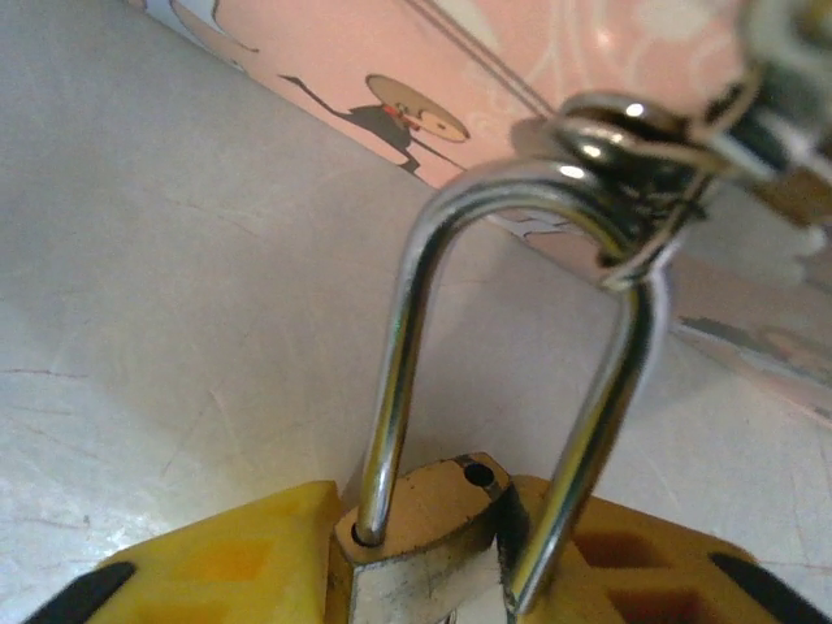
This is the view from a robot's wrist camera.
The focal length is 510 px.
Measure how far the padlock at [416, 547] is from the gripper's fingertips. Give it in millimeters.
21 mm
